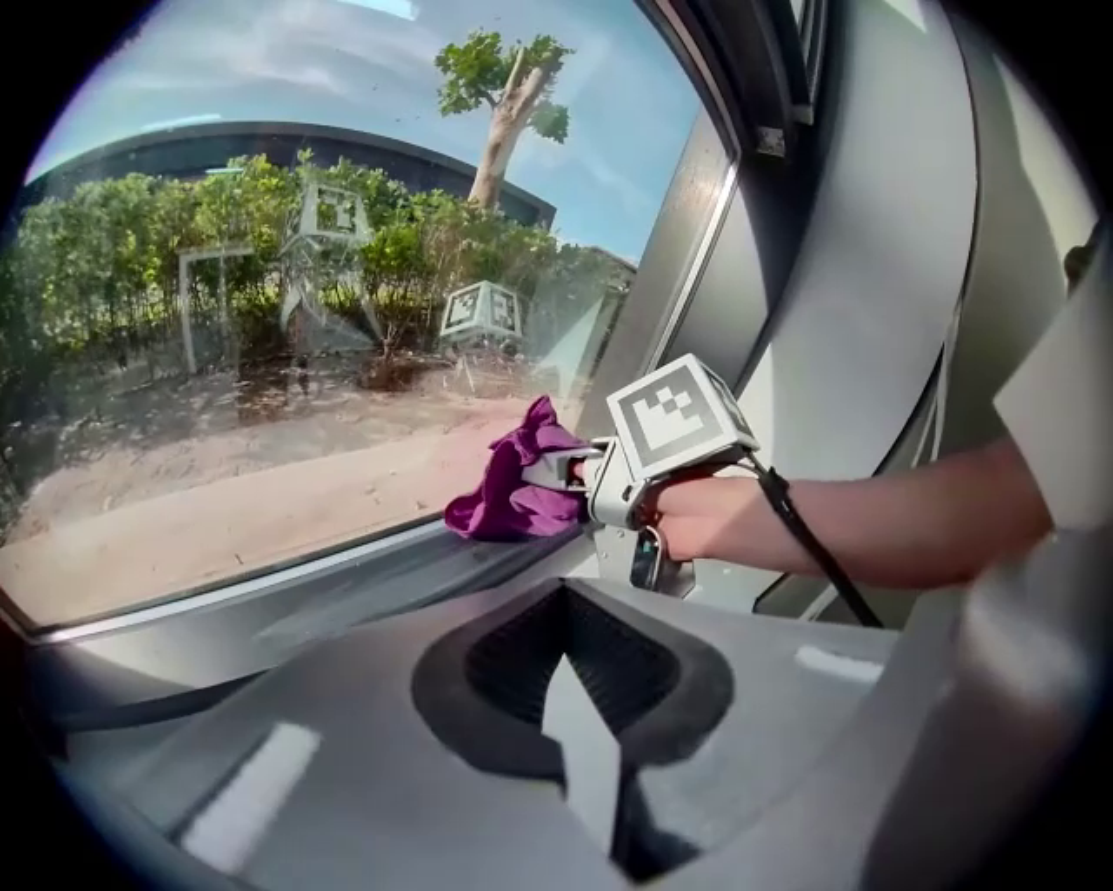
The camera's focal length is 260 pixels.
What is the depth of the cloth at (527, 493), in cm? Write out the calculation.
Physical span: about 10.3 cm
Edge pixels: (490, 455), (563, 530)
Span in the image = sqrt((563 - 490)^2 + (530 - 455)^2) = 105 px
Depth = focal length * physical span / span in the image = 260 * 10.3 / 105 = 25.5 cm
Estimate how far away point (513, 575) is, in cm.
28.1
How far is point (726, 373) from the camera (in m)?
0.337
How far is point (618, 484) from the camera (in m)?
0.167
